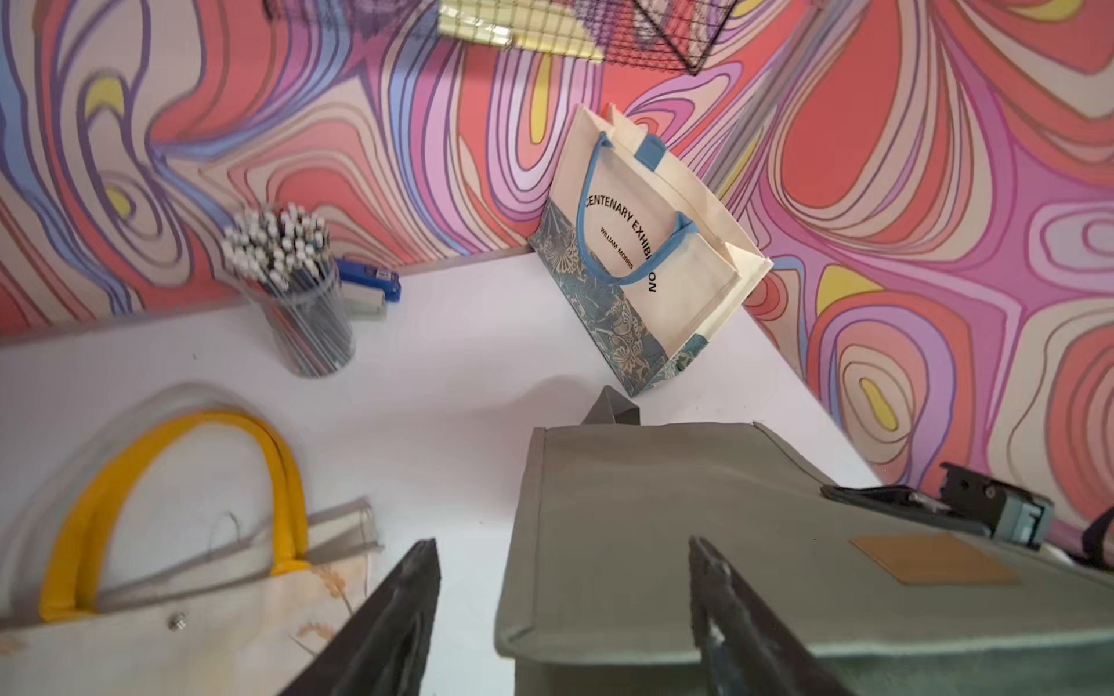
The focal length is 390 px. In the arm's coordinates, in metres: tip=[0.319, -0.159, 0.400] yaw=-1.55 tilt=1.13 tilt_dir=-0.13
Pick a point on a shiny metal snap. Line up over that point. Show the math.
Shiny metal snap: pixel (176, 621)
Where the gripper would land: (501, 596)
Offset right in the image ≈ -0.219 m
Offset up in the image ≈ 0.005 m, after correcting for the viewing angle (in raw pixels, the point is below the landing spot)
Image right, in the arm's axes = (cos(yaw), sin(yaw)) = (cos(-1.55), sin(-1.55)) = (0.021, -1.000)
Image up, in the arm's axes = (-sin(yaw), cos(yaw)) = (1.000, 0.021)
Move = offset right × image right + offset up × image up = -0.219 × (0.021, -1.000) + 0.005 × (1.000, 0.021) = (0.000, 0.219) m
Target = tip + move = (0.319, -0.159) + (0.000, 0.219) = (0.319, 0.060) m
Distance to move = √(0.000² + 0.219²) = 0.219 m
Lined up before the move (within 0.02 m)? 0.219 ≥ 0.02, so no
